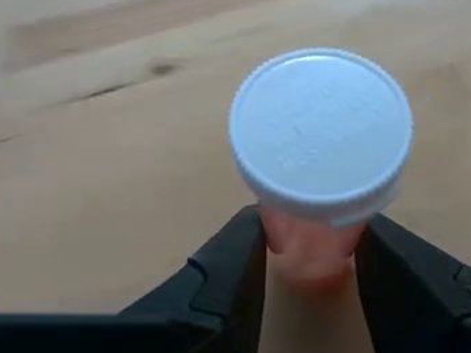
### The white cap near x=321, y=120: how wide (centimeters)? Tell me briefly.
It measures about 2.8 centimeters.

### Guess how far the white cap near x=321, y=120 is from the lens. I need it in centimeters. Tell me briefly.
Depth: 6.8 centimeters.

